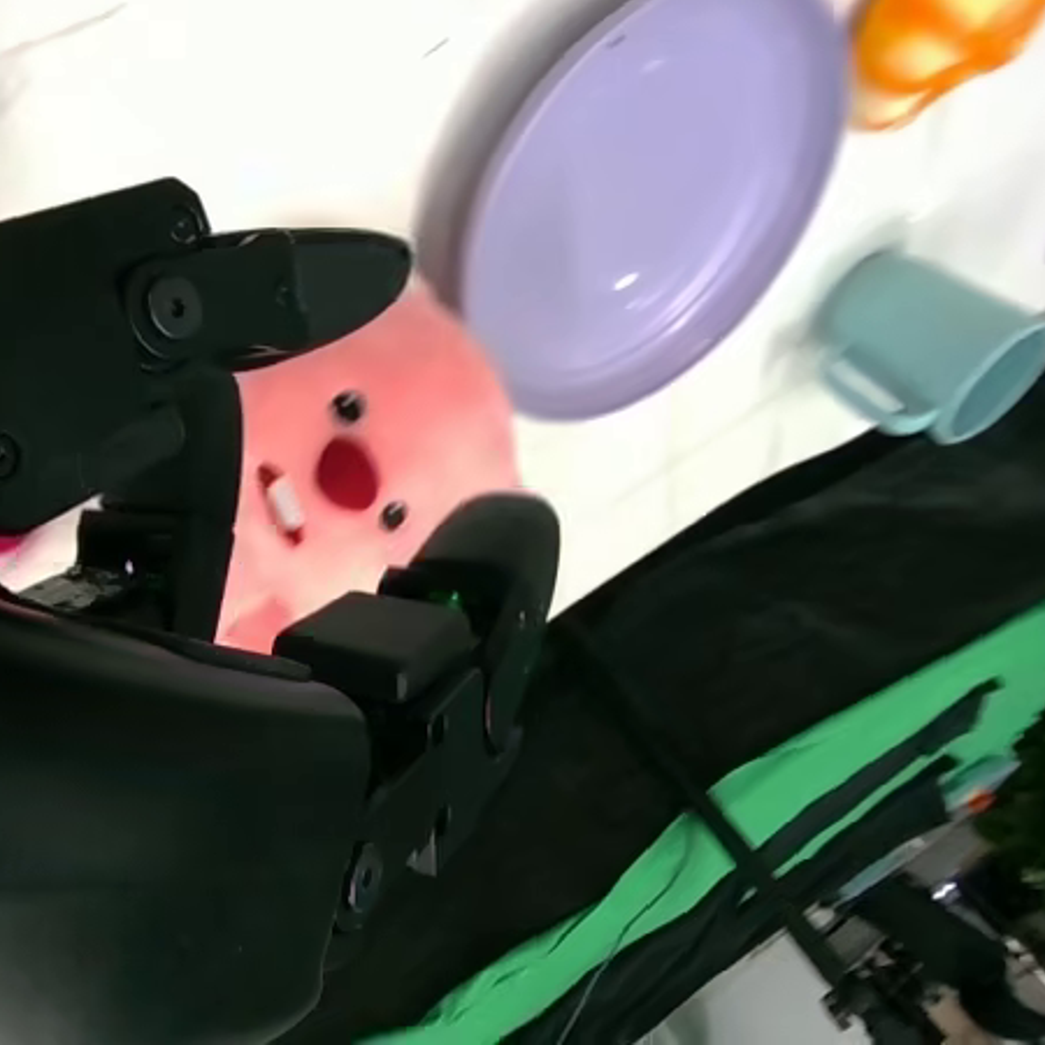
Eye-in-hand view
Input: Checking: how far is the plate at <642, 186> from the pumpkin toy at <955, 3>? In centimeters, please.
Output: 13.9
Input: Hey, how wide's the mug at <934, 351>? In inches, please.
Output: 4.7
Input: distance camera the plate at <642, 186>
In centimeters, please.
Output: 38.7
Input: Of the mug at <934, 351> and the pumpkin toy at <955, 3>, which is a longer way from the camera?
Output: mug
